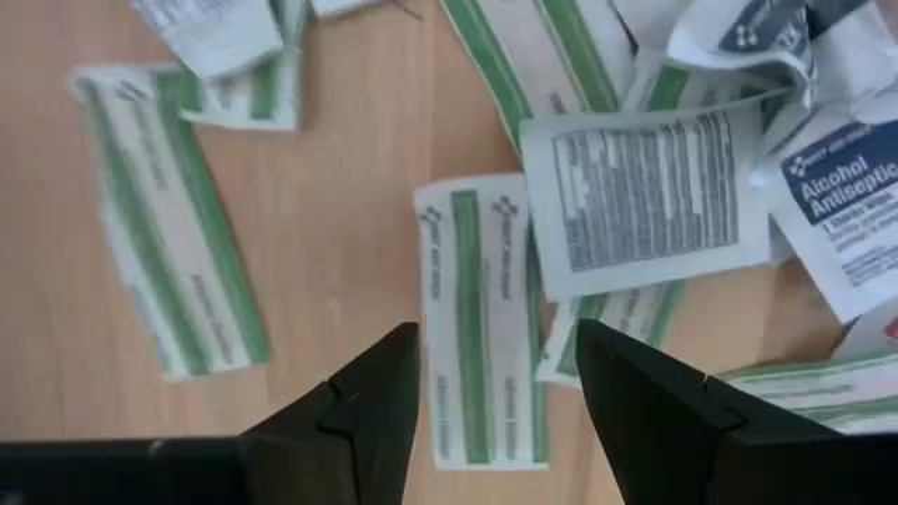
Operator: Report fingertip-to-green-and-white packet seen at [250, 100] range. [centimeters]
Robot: 8.3 centimeters.
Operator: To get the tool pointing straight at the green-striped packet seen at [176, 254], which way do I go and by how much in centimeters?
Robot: Left: 8.8 centimeters, up: 1.3 centimeters.
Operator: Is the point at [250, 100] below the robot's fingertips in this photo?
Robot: No.
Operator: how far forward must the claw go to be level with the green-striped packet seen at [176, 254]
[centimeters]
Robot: 2.3 centimeters.
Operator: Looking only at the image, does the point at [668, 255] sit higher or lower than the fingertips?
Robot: Higher.
